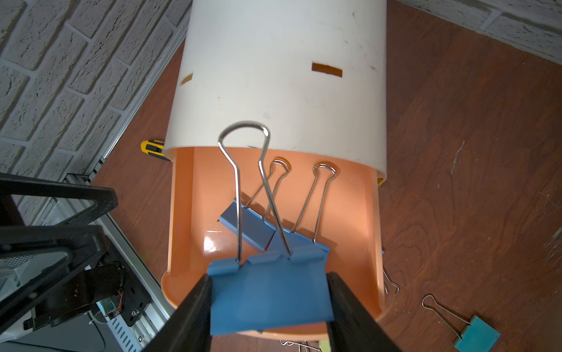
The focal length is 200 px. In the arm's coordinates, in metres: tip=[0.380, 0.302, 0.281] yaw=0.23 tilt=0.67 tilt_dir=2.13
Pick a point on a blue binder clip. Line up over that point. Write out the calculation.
Blue binder clip: pixel (252, 301)
Where the gripper would land: (273, 285)
Error right in the image ≈ -0.004 m
Error up in the image ≈ 0.001 m
Image right, in the arm's axes = (cos(yaw), sin(yaw)) = (cos(0.23), sin(0.23)) = (0.974, 0.228)
Image up, in the arm's axes = (-sin(yaw), cos(yaw)) = (-0.228, 0.974)
Move = error right × image right + error up × image up = -0.004 × (0.974, 0.228) + 0.001 × (-0.228, 0.974) = (-0.004, 0.000) m
Target = tip + move = (0.380, 0.302) + (-0.004, 0.000) = (0.376, 0.302) m
Length of the move = √((-0.004)² + 0.000²) = 0.004 m
Already lined up (within 0.02 m)? 0.004 < 0.02, so yes
